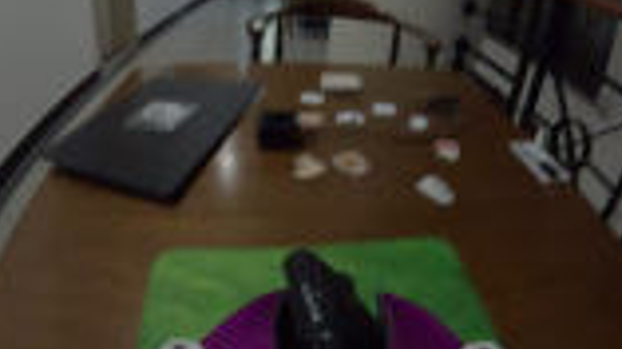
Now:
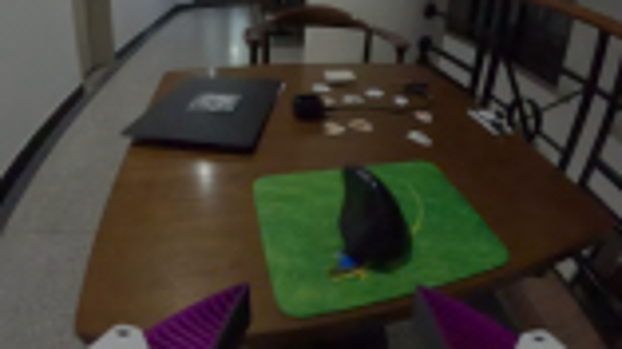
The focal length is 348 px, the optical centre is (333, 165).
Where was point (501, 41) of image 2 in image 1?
[547, 49]
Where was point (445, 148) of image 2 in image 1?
[472, 212]
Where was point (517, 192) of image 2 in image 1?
[567, 296]
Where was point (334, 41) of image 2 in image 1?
[360, 35]
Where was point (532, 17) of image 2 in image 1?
[574, 24]
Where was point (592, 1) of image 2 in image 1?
out of view
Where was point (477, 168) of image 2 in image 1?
[515, 250]
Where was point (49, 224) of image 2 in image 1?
hidden
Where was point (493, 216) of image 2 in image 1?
out of view
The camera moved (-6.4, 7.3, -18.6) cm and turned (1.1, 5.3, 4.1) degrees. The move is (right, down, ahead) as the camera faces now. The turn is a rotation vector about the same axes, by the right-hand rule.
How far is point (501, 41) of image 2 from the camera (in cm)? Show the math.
Match in image 1: (547, 49)
Lens distortion: too large to triangulate
Depth by eye ≈ 118.5 cm
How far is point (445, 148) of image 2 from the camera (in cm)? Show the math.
Match in image 1: (472, 212)
Lens distortion: too large to triangulate
Depth by eye ≈ 54.5 cm
